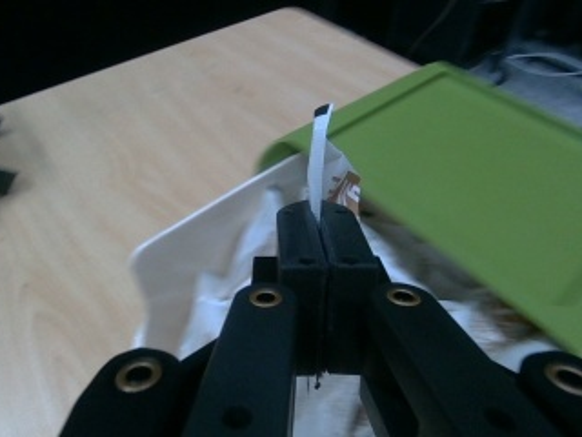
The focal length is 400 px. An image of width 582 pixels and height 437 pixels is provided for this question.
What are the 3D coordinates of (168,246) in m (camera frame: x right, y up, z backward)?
(-0.055, -0.013, -0.173)

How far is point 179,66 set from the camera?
1.574 feet

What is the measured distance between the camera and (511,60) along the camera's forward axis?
69.96 inches

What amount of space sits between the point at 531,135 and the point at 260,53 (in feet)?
1.249

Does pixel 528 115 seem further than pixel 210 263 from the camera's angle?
Yes

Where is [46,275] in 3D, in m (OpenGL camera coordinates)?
(-0.180, -0.042, -0.280)

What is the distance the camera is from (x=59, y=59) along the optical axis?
2.211 feet

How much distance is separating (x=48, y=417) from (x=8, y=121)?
1.063 feet

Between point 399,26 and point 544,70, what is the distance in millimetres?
721

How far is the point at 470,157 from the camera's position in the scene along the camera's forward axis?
190mm

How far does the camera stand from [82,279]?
0.916 ft

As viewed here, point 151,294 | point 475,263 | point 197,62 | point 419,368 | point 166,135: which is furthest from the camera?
point 197,62

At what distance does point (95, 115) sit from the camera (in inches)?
16.14

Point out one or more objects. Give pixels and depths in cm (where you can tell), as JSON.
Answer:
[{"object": "green lid", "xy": [504, 182], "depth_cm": 18.0}, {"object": "thin white packet", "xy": [317, 155]}]

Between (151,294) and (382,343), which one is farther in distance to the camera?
(151,294)

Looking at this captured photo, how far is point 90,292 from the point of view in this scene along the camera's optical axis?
27.3 cm

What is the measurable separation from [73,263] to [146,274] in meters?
0.153

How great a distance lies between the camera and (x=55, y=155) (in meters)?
0.367
